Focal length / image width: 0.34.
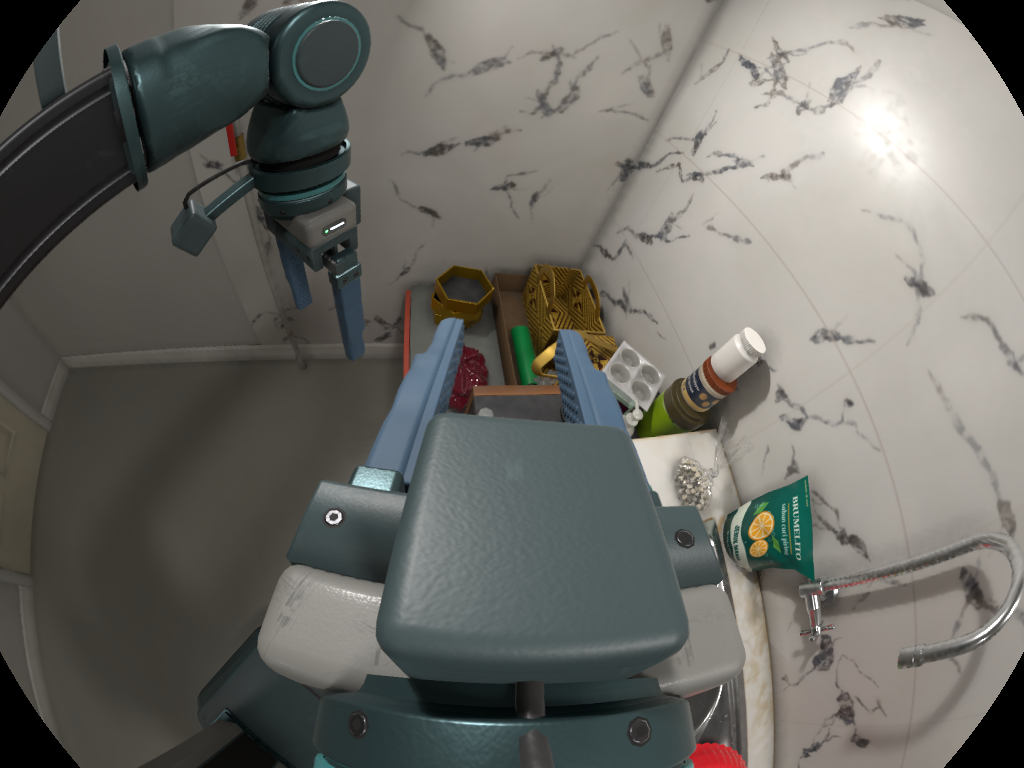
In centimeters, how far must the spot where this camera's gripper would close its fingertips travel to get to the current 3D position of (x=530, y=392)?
51.8

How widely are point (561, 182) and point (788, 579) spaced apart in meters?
1.043

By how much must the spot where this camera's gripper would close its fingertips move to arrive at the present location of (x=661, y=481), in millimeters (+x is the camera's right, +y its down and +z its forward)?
(244, 180, 348)

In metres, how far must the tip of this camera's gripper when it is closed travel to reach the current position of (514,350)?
0.849

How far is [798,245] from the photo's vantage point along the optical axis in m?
0.402

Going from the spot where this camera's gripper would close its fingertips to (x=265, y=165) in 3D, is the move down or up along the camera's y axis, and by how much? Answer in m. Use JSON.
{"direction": "up", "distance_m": 0.106}

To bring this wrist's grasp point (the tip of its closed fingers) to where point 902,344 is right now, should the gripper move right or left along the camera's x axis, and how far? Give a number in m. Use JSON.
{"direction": "right", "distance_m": 0.520}

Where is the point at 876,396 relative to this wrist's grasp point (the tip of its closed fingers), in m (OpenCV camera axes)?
(0.507, 0.039, 0.125)

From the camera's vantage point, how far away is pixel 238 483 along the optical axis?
3.185ft

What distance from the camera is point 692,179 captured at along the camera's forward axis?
61.1 cm

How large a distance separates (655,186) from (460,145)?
1.624 feet

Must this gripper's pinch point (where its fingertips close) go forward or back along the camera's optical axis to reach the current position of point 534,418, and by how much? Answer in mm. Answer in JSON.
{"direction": "forward", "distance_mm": 488}

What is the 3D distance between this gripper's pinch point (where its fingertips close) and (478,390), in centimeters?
49.2

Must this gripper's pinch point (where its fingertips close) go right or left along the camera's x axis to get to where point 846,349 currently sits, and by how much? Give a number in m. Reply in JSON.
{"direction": "right", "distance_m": 0.491}

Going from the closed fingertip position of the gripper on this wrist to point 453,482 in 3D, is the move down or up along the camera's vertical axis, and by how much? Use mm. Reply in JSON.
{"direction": "down", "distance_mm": 33}

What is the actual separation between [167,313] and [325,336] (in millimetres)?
717

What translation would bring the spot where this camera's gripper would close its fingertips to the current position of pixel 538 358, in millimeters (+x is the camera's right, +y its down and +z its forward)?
(60, -35, 601)

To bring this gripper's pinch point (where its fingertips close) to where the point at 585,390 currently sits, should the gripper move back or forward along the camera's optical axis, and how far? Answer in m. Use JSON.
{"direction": "back", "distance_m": 0.047}

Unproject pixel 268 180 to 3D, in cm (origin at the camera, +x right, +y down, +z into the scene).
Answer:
(-13.9, -11.6, 14.1)

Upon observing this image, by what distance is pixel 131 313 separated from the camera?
777 millimetres
